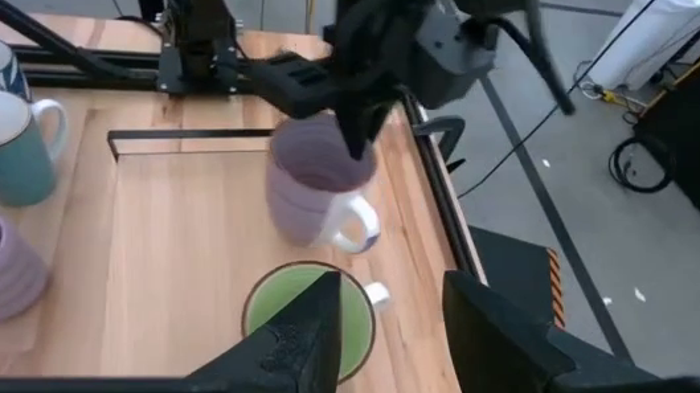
In camera coordinates, the spot at pixel <294, 359> has a depth of 6 cm.
In this image, the depth of the spot at pixel <584, 86> is roughly 256 cm.
From the lens, the spot at pixel <89, 369> is about 46 cm away.
The spot at pixel <694, 28> lies at roughly 225 cm from the camera.
The spot at pixel <667, 232> lies at roughly 198 cm from the camera.
The vector from the spot at pixel <584, 86> to the spot at pixel <294, 359> has a length of 294 cm.
In this image, the depth of the spot at pixel <635, 224> is roughly 197 cm.
The distance between the lens and the spot at pixel <481, 183> is 192 cm.
